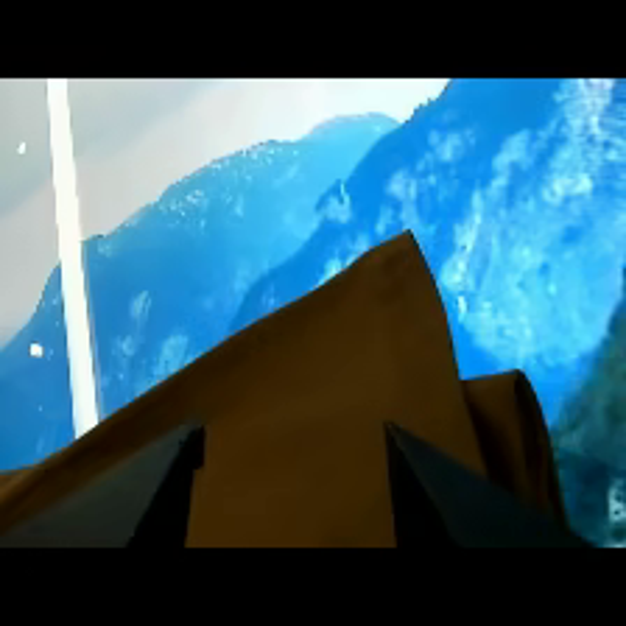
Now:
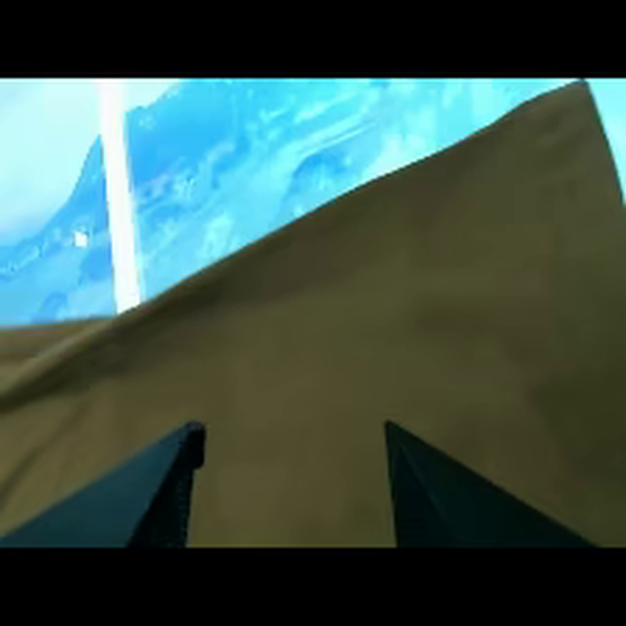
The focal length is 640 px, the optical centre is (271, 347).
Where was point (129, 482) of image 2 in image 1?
on the gripper
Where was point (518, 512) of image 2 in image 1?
on the gripper
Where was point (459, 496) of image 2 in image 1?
on the gripper
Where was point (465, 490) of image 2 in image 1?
on the gripper
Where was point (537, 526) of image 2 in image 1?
on the gripper
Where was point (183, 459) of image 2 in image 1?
on the gripper
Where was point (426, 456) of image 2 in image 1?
on the gripper
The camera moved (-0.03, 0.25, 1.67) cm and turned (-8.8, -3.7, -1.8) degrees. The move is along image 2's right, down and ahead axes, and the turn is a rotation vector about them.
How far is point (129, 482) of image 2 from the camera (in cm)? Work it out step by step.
Match in image 1: it moves with the camera, so can't triangulate
Depth by eye ≈ 12.7 cm
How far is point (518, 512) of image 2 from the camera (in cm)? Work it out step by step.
Match in image 1: it moves with the camera, so can't triangulate
Depth by eye ≈ 11.4 cm
